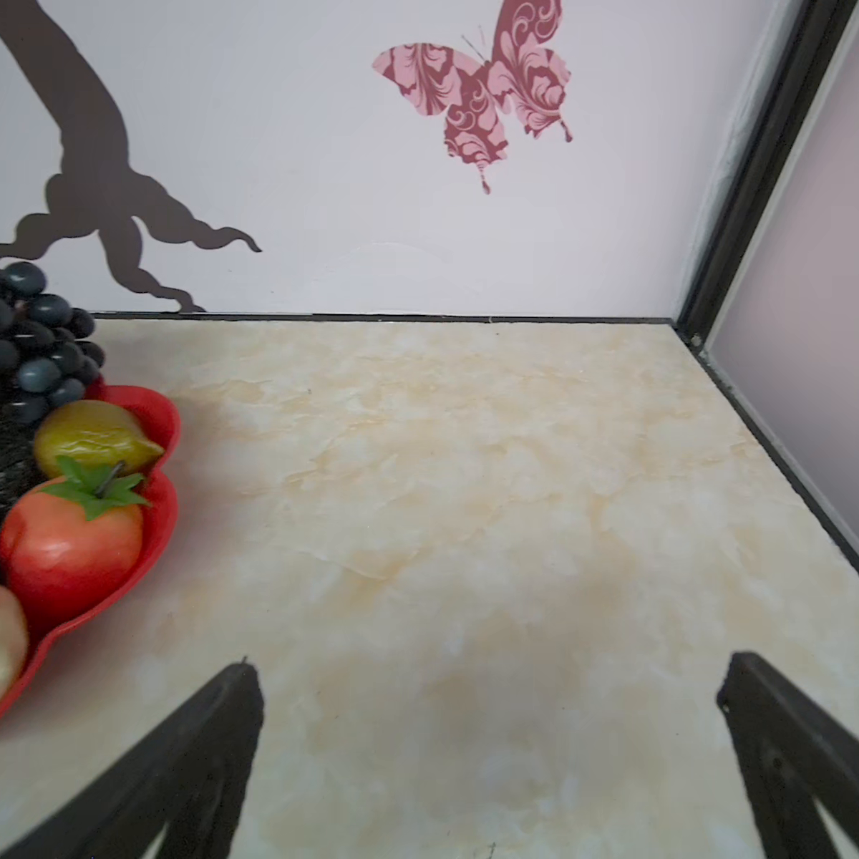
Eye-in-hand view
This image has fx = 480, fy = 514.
how far ahead along the gripper direction is the green leaf located at (93, 500)
[a] 5.1 in
[b] 3.2 in
[c] 2.0 in
[d] 1.3 in

[a] 5.1 in

How far does the green leaf located at (93, 500) sit to either side of the jaws?
[a] left by 7.8 in
[b] right by 7.8 in

[a] left by 7.8 in

